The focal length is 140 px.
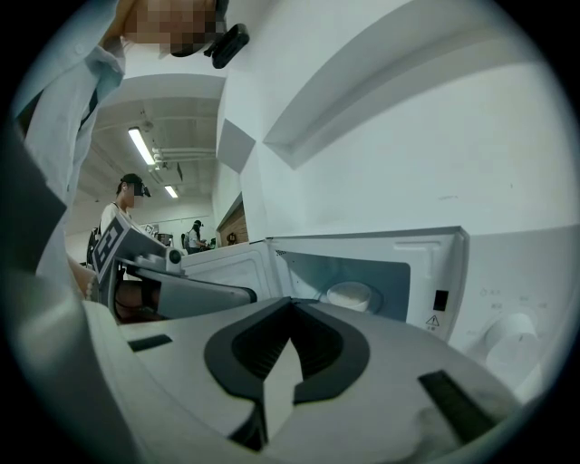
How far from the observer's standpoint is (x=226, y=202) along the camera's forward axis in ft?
6.192

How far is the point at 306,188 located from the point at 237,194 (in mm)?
866

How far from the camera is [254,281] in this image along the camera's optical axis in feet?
1.009

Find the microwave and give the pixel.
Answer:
(507, 273)

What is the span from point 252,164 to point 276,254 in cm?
54.0

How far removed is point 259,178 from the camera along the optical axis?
0.593 metres

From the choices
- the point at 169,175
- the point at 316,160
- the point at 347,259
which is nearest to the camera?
the point at 347,259

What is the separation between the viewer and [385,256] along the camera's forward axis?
11.8 centimetres

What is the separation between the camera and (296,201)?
65.8 centimetres

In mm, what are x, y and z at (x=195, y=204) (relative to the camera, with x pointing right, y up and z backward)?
(-3375, 891, -4222)

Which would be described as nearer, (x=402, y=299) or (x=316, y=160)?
(x=402, y=299)

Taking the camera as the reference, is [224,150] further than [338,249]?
Yes

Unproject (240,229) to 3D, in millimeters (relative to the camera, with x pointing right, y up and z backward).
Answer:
(-715, -2, -1875)

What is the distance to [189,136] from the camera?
73.38 inches

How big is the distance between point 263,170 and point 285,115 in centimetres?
24.9

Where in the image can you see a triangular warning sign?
[432, 319]

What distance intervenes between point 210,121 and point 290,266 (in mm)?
2669

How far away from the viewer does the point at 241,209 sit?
1.675m

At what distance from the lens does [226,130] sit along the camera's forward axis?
1.865ft
